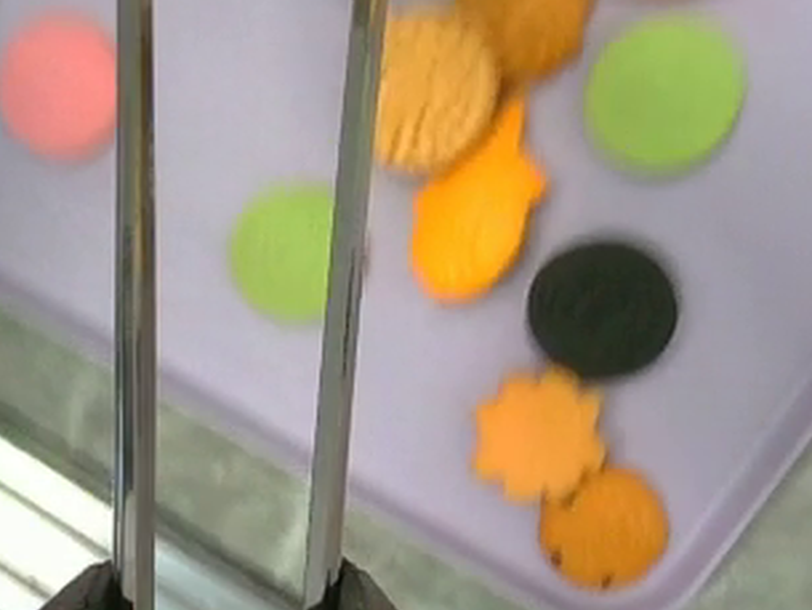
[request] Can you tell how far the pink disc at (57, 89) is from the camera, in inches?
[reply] 14 in
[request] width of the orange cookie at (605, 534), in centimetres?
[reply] 4 cm
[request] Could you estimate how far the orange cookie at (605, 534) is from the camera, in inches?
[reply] 14 in
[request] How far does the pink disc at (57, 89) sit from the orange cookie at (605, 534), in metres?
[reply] 0.23 m
